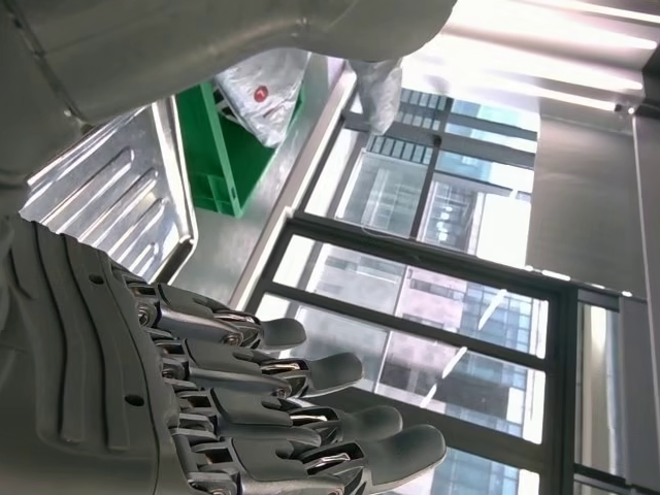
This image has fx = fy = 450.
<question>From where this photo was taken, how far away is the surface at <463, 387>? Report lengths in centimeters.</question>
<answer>268.6</answer>
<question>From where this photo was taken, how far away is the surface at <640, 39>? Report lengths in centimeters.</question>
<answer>306.3</answer>
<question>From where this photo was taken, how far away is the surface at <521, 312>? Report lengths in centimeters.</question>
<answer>285.5</answer>
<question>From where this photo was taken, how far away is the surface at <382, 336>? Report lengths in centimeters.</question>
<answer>290.9</answer>
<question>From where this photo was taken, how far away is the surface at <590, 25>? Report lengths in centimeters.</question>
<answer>310.5</answer>
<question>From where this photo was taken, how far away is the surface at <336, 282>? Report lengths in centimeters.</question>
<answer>315.8</answer>
